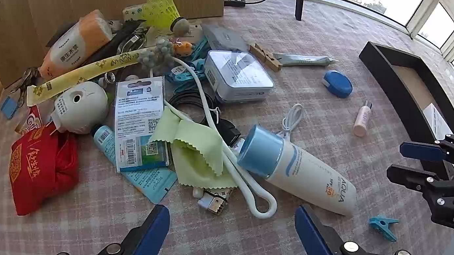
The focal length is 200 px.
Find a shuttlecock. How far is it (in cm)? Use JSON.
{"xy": [160, 12], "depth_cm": 22.0}
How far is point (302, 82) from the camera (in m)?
0.27
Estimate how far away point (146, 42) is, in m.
0.24
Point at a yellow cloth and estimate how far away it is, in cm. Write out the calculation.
Pixel: (195, 173)
Edges: (152, 134), (227, 171)
Size in pixels = √((227 - 152)² + (171 - 134)²) = 84 px
True size ≈ 7.8 cm
Distance from the camera = focal length × true size / size in pixels = 200 × 7.8 / 84 = 18.6 cm
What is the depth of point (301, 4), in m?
0.33
